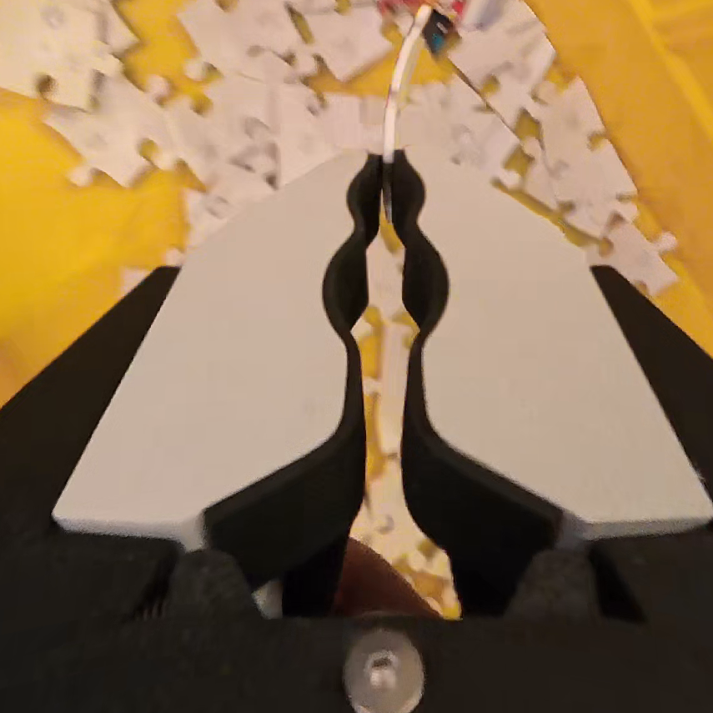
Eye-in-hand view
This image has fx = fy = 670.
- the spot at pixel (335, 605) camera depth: 19.3cm.
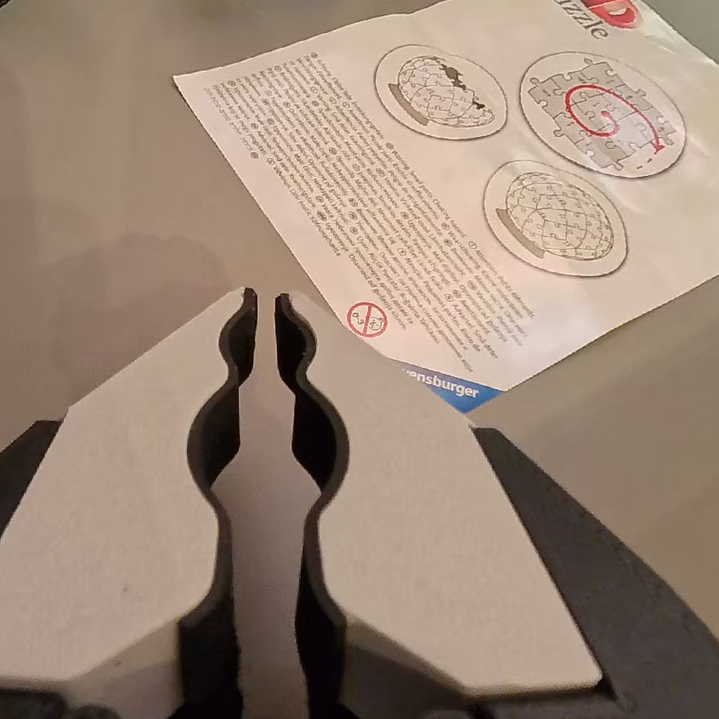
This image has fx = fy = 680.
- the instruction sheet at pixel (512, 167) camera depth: 24.8cm.
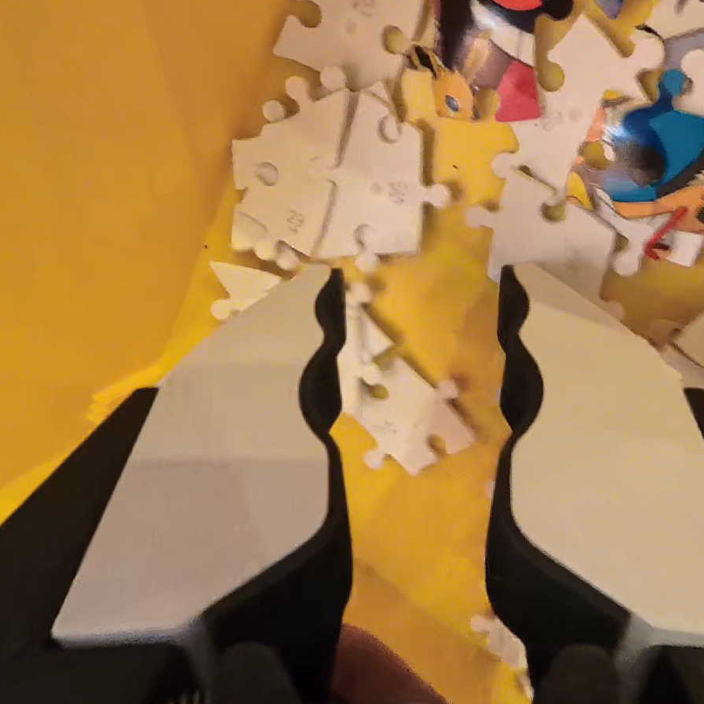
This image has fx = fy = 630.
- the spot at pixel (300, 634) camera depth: 7.6cm.
